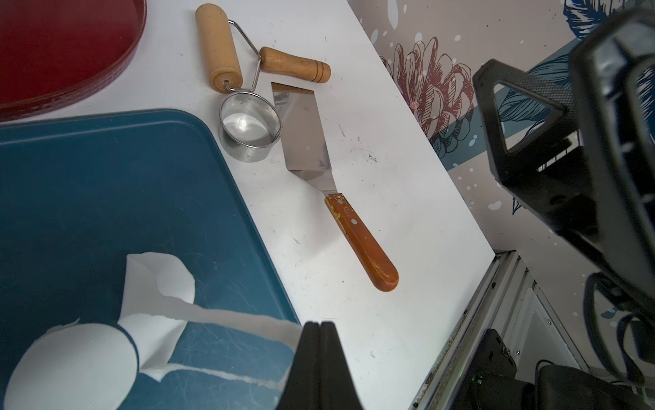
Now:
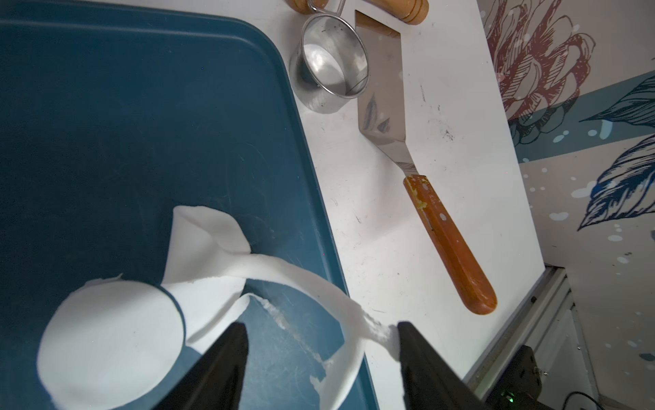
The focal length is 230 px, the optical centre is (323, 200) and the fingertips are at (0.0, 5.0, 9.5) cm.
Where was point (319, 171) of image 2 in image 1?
[253, 207]
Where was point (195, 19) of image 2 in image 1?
[134, 115]
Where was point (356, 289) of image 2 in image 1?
[302, 302]
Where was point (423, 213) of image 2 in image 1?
[339, 222]
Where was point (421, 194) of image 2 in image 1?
[336, 208]
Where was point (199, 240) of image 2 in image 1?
[145, 280]
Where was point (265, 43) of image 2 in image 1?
[194, 120]
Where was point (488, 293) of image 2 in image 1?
[390, 272]
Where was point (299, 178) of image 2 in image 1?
[235, 216]
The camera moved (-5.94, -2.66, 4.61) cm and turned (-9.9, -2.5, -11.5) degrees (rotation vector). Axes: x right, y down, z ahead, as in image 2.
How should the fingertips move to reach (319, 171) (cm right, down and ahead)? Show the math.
Same point in image 1: (253, 207)
Lens distortion: small
Without the rotation = (253, 207) rotated by (9.9, 2.5, 11.5) degrees = (267, 154)
Disparity in x = 267 - 319 = -52 px
Pixels from centre = 267 - 323 = -56 px
Depth = (focal length × move right - pixels from centre × move ahead) / disparity = (230 × (-5.94) - (-56) × 4.61) / (-52) = (-1366.2 - (-258.16)) / (-52) = -1108.04 / (-52) = 21.3 cm
Right of the camera ≈ -0.4 cm
Down from the camera ≈ -2.5 cm
From the fingertips = (right, down, depth) - fingertips = (-0.4, -2.5, 21.3) - (0.0, 5.0, 9.5) = (-0.4, -7.5, 11.8) cm
Between the fingers? no
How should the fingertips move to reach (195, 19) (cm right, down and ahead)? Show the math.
Same point in image 1: (134, 115)
Lens distortion: small
Without the rotation = (134, 115) rotated by (9.9, 2.5, 11.5) degrees = (159, 32)
Disparity in x = 159 - 195 = -36 px
Pixels from centre = 159 - 323 = -164 px
Depth = (focal length × move right - pixels from centre × move ahead) / disparity = (230 × (-5.94) - (-164) × 4.61) / (-36) = (-1366.2 - (-756.04)) / (-36) = -610.16 / (-36) = 16.9 cm
Right of the camera ≈ -9.4 cm
Down from the camera ≈ -12.5 cm
From the fingertips = (right, down, depth) - fingertips = (-9.4, -12.5, 16.9) - (0.0, 5.0, 9.5) = (-9.4, -17.5, 7.4) cm
Between the fingers? no
